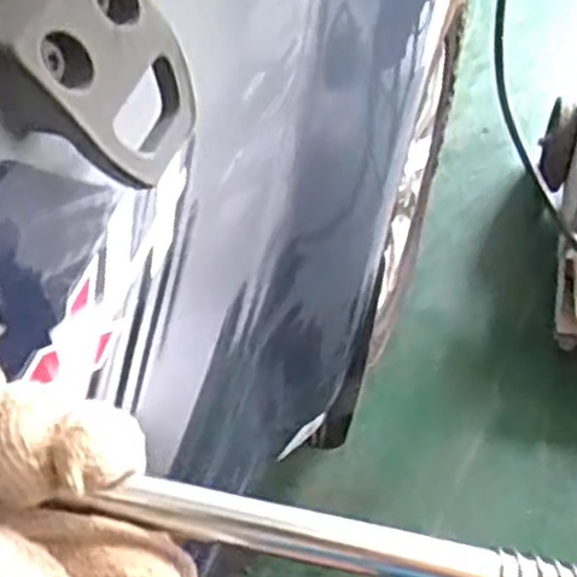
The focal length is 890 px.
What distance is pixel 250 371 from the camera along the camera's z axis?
0.764 meters

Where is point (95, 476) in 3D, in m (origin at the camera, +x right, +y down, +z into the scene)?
(-0.051, 0.050, 0.237)

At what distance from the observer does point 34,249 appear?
0.369 m

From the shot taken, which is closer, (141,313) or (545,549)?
(141,313)

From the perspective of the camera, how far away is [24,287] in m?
0.366

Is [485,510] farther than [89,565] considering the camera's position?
Yes

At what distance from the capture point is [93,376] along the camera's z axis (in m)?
0.426

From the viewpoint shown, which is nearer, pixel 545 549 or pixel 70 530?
pixel 70 530

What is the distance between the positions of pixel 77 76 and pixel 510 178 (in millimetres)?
1578

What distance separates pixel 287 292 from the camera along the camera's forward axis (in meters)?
0.763

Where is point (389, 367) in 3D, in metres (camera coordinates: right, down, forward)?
(0.180, 0.142, 1.568)

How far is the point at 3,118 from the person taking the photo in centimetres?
34.2

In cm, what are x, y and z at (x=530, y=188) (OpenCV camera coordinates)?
(49.8, -20.1, 182.6)

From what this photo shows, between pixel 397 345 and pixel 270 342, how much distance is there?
2.752 ft

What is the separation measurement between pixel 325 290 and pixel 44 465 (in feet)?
1.949

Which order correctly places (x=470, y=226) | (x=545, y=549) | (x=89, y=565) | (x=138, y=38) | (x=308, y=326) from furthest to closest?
1. (x=470, y=226)
2. (x=545, y=549)
3. (x=308, y=326)
4. (x=138, y=38)
5. (x=89, y=565)

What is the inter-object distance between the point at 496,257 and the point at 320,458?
1.797ft

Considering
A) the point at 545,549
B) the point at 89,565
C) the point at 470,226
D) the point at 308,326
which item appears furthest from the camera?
the point at 470,226

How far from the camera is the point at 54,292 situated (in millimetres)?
385

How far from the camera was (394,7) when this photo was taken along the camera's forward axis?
0.870 metres

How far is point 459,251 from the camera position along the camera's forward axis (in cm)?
169.0

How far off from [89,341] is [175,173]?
105mm

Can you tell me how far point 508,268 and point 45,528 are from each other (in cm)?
158.6
